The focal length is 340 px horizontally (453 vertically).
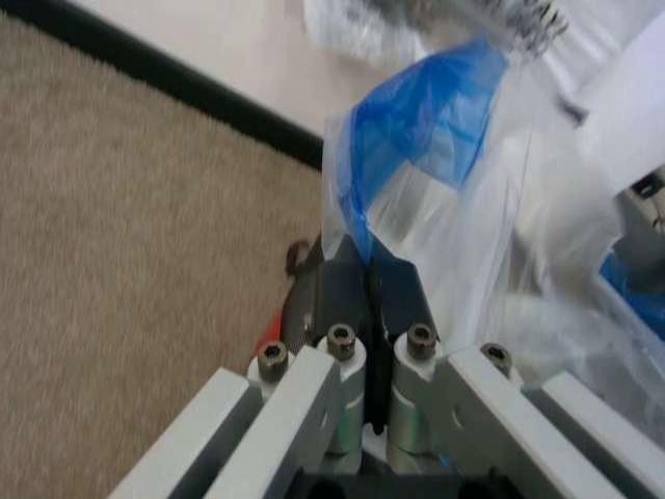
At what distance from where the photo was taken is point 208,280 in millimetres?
414

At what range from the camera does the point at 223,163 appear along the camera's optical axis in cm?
47.9

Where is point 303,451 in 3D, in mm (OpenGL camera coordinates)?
(-6, -30, -67)

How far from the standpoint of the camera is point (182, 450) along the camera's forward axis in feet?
0.200

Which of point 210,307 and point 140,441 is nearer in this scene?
point 140,441

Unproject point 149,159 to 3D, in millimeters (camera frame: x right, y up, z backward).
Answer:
(-232, 85, -423)

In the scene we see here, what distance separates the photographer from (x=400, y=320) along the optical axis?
0.316 ft

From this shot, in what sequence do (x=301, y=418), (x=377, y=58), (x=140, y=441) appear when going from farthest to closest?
1. (x=377, y=58)
2. (x=140, y=441)
3. (x=301, y=418)

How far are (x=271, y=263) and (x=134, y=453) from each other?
0.227 m

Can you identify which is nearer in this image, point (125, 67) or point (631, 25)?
point (631, 25)

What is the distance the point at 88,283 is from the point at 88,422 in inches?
4.15

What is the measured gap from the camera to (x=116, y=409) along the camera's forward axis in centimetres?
32.5

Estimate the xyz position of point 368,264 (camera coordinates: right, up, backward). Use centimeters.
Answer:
(1.3, -0.4, -12.2)

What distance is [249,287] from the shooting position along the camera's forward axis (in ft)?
1.448

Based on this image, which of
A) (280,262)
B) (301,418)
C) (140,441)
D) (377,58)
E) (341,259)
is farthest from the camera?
(280,262)

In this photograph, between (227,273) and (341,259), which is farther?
(227,273)

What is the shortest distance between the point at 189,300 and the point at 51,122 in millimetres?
216

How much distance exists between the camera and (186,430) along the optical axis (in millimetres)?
65

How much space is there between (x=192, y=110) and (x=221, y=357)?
26.5cm

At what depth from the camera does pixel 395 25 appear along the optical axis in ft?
1.204

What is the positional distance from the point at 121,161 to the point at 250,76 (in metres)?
0.180

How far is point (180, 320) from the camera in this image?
1.251ft

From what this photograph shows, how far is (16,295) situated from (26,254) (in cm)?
3.3
